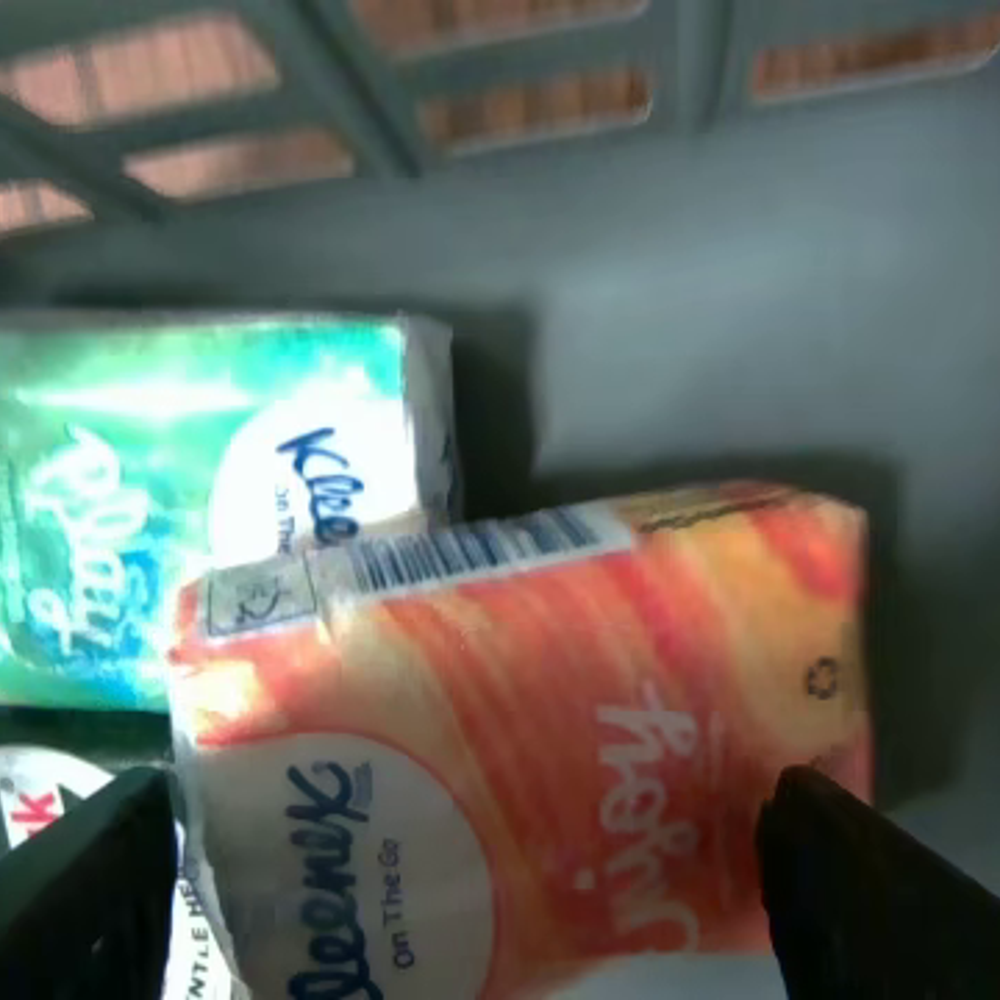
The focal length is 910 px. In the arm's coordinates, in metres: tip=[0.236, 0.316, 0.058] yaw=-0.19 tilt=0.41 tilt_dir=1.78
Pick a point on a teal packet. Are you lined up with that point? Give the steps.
Teal packet: pixel (123, 448)
Spot straight below the gripper: (448, 821)
Offset right in the image ≈ -0.043 m
Offset up in the image ≈ 0.039 m
Image right, in the arm's axes = (cos(yaw), sin(yaw)) = (cos(-0.19), sin(-0.19)) = (0.982, -0.189)
Image up, in the arm's axes = (-sin(yaw), cos(yaw)) = (0.189, 0.982)
Move = offset right * image right + offset up * image up = -0.043 * (0.982, -0.189) + 0.039 * (0.189, 0.982) = (-0.035, 0.046) m
Target = tip + move = (0.236, 0.316) + (-0.035, 0.046) = (0.201, 0.362) m
Length of the move = sqrt((-0.035)^2 + 0.046^2) = 0.058 m
Lined up (within 0.02 m)? 0.058 >= 0.02, so no
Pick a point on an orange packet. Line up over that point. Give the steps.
Orange packet: pixel (504, 704)
Spot straight below the gripper: (448, 821)
Offset right in the image ≈ 0.006 m
Offset up in the image ≈ 0.015 m
Image right, in the arm's axes = (cos(yaw), sin(yaw)) = (cos(-0.19), sin(-0.19)) = (0.982, -0.189)
Image up, in the arm's axes = (-sin(yaw), cos(yaw)) = (0.189, 0.982)
Move = offset right * image right + offset up * image up = 0.006 * (0.982, -0.189) + 0.015 * (0.189, 0.982) = (0.009, 0.014) m
Target = tip + move = (0.236, 0.316) + (0.009, 0.014) = (0.245, 0.330) m
Length of the move = sqrt(0.009^2 + 0.014^2) = 0.017 m
Lined up before the move (within 0.02 m)? 0.017 < 0.02, so yes
